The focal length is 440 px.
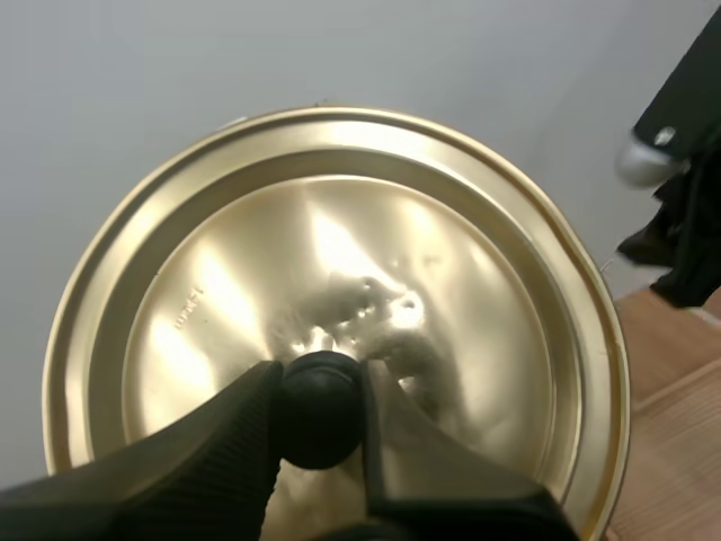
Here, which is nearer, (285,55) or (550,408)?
(550,408)

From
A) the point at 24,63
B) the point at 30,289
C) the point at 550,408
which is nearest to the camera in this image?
the point at 550,408

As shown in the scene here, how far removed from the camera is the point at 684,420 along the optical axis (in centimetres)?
49.0

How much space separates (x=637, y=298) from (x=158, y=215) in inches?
26.87

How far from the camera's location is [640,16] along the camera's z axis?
16.17 inches

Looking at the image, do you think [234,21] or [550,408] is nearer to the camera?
[550,408]

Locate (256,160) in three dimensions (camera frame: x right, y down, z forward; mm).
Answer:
(-36, -35, 139)

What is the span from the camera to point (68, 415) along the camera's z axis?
0.13m

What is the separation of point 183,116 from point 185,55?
4.2cm

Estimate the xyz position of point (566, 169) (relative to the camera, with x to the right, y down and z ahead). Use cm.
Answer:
(21.8, -11.0, 48.1)

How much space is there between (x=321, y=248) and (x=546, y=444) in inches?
3.63

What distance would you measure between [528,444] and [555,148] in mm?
404

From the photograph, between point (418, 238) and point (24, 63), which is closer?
point (418, 238)

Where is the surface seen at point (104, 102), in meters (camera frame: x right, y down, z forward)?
(-0.182, -0.116, 0.299)

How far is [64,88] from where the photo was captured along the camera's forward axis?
0.29m

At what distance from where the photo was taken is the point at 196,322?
0.14 meters

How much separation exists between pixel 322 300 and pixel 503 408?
6.5 cm

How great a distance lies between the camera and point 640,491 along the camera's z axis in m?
0.46

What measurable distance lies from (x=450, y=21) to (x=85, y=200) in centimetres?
31.9

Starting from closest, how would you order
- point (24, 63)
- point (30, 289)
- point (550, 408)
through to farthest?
point (550, 408) → point (24, 63) → point (30, 289)

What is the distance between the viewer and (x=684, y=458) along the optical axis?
465mm

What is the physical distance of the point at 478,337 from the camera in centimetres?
13.8

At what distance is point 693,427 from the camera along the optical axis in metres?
0.48
